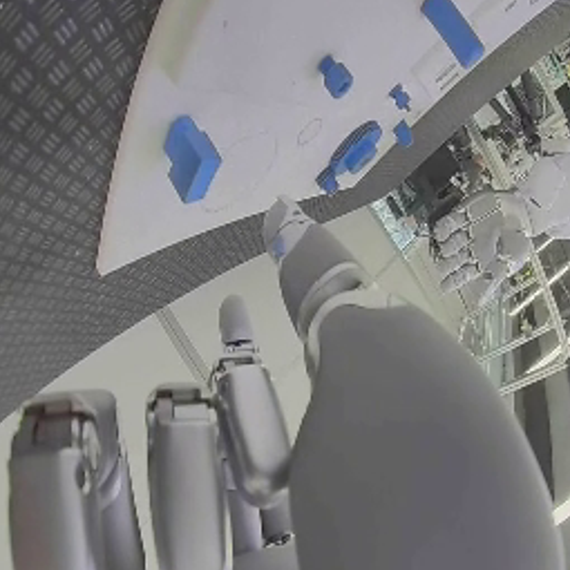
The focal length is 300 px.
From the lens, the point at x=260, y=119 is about 0.172 metres away.
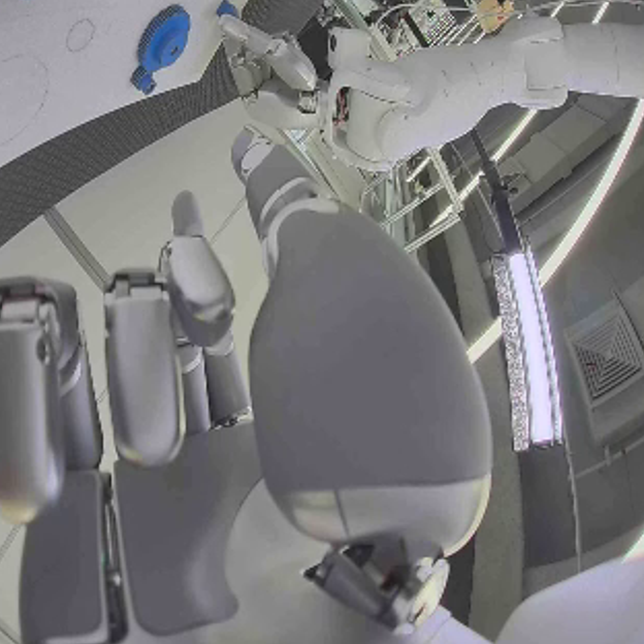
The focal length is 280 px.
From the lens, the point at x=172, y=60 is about 0.196 metres away.
